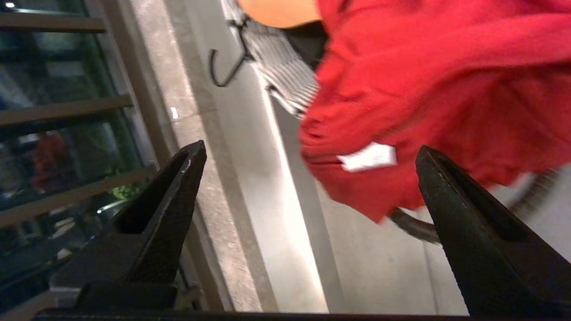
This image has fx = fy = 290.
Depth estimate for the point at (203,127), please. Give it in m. I'd say 0.527 m.
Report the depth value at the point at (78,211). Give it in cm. It's 44.2 cm away.
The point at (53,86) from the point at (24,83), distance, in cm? About 3.2 cm, straight-line.
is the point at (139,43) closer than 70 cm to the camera yep
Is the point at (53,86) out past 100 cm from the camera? nope
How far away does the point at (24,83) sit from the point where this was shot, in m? Close to 0.414 m.
